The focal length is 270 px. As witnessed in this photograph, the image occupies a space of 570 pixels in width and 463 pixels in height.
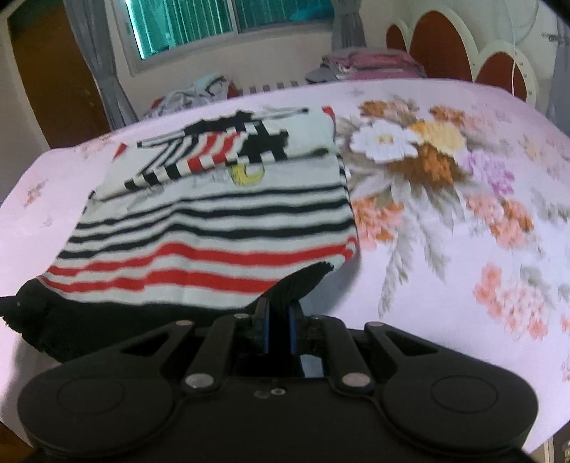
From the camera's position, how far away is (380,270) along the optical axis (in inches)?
9.17

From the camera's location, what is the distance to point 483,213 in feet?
0.85

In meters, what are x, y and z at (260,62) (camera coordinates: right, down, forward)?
(-0.162, -1.339, 1.629)

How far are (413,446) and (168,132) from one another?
0.68 meters

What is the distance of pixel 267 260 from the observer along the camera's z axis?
256 mm

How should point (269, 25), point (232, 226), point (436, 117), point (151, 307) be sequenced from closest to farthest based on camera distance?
1. point (151, 307)
2. point (232, 226)
3. point (436, 117)
4. point (269, 25)

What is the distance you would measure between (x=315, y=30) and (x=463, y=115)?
1682 mm

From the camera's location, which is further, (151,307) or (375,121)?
(375,121)

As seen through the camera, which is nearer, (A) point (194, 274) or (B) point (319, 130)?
(A) point (194, 274)

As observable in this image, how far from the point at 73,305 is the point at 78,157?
2.046 feet

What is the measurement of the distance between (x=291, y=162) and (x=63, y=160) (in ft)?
2.63

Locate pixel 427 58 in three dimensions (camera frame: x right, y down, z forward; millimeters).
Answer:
(834, -1057, 1075)

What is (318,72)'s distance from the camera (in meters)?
1.27

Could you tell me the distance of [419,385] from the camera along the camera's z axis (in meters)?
0.05

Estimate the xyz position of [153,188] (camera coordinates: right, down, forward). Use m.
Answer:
(-0.210, -0.089, 0.391)

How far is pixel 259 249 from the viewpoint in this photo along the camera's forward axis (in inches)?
10.48

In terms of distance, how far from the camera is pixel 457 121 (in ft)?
1.37

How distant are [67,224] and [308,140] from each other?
456 mm

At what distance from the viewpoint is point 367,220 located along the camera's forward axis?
0.913ft

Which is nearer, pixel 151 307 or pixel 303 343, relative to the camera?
pixel 303 343

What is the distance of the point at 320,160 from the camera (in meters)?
0.36

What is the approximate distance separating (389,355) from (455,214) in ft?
0.90

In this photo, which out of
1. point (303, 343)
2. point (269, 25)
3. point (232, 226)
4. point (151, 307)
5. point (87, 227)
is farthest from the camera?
point (269, 25)
